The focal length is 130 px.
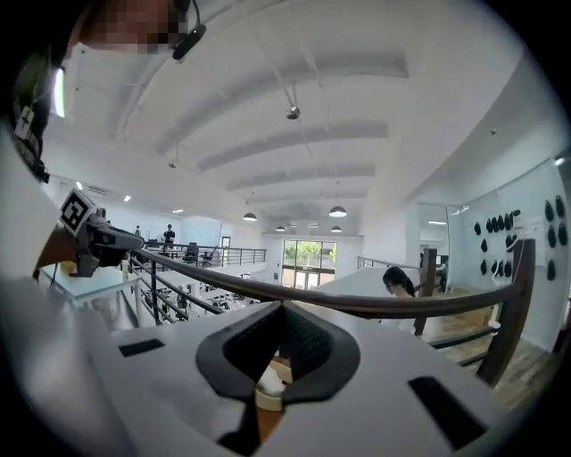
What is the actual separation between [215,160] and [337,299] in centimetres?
451.3

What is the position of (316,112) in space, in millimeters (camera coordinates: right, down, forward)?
(576, -2222, 2031)

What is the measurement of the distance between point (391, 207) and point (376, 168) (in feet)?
4.56

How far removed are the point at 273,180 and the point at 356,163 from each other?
2679 mm

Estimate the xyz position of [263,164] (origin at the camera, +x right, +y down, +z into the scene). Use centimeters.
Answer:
(-66.7, -201.7, 383.1)

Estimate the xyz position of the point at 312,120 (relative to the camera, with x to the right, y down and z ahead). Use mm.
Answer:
(539, -2209, 2218)

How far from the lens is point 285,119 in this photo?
88.51 inches

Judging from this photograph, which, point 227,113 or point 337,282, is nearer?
point 337,282

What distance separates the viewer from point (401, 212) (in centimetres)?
236.8

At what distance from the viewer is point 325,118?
7.017 feet

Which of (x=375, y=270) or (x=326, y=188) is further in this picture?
(x=326, y=188)

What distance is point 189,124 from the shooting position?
2051 mm

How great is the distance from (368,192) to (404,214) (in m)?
2.42

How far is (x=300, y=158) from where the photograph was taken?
11.359ft

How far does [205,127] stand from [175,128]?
0.72 m

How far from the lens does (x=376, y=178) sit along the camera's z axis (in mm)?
3384

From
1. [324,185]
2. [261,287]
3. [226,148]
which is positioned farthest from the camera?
[324,185]

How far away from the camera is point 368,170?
349.8cm

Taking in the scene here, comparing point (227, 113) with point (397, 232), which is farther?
point (397, 232)

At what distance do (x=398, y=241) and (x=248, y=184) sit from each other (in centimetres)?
488.9

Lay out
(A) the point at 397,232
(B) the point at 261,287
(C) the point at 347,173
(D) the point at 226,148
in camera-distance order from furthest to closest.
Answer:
(C) the point at 347,173, (D) the point at 226,148, (A) the point at 397,232, (B) the point at 261,287

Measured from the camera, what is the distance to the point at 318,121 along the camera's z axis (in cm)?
224.6

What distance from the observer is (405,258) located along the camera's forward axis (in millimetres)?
2172
